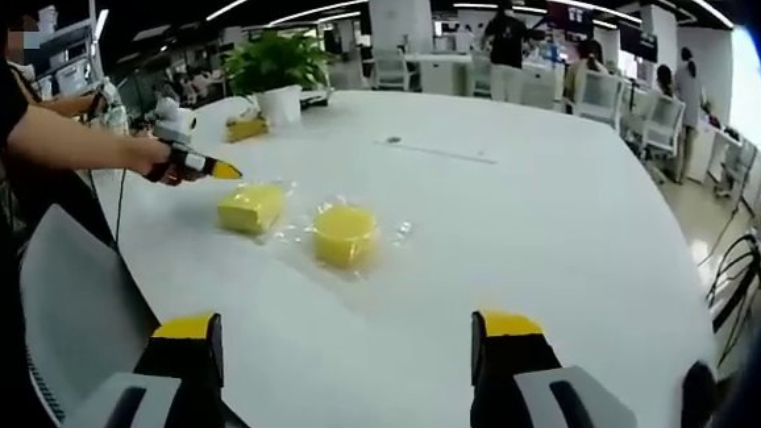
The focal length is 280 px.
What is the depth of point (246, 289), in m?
0.31
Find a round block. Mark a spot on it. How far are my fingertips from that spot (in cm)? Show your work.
Where the fingertips would meet: at (368, 307), depth ≈ 12.8 cm
Round block: at (344, 233), depth ≈ 32.1 cm
Forward = object depth − fingertip depth = 32.1 − 12.8 = 19.3 cm
Right of the fingertips ≈ -1.2 cm
Down from the fingertips ≈ -0.9 cm
Total distance = √(forward² + right² + down²) = √(19.3² + (-1.2)² + (-0.9)²) = 19.4 cm
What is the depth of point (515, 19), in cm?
193.7
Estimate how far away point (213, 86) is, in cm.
503.0
